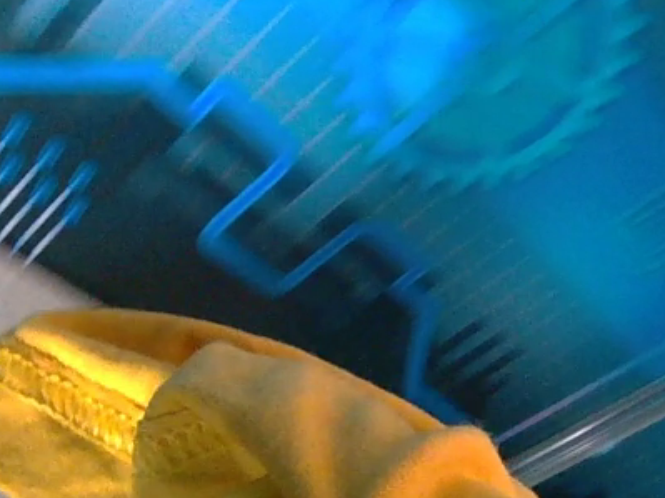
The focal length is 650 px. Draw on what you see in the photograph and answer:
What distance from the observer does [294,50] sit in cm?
59.4

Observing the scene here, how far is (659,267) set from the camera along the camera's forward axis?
2.673ft

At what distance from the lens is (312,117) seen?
636 mm

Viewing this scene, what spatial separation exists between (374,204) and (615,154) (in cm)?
26.7

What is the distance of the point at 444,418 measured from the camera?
958mm

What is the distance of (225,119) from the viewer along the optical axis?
62.6cm

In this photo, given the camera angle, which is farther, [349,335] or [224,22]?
[349,335]

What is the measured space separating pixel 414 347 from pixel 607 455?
1.211 ft

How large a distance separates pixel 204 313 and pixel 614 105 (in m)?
0.51

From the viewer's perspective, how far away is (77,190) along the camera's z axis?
2.143 feet

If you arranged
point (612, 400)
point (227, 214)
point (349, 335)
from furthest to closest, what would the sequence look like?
point (612, 400) > point (349, 335) > point (227, 214)

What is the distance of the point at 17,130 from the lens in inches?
23.92

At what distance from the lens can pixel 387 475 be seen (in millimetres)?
72

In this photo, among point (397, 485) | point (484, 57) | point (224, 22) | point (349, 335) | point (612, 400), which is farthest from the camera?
point (612, 400)

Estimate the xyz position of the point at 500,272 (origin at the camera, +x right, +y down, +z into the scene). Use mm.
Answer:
(205, 29, 791)

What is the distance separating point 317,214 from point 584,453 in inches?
23.69

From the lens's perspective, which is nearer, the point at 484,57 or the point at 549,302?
the point at 484,57

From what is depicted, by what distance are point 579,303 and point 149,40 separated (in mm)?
606

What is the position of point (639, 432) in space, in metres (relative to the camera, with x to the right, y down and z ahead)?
(0.454, 0.271, 0.949)

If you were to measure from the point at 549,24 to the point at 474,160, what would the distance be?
0.498ft

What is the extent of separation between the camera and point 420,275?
2.559ft

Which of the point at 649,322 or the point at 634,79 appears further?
the point at 649,322

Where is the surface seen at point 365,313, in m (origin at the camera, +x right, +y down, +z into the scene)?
(0.041, 0.081, 0.806)
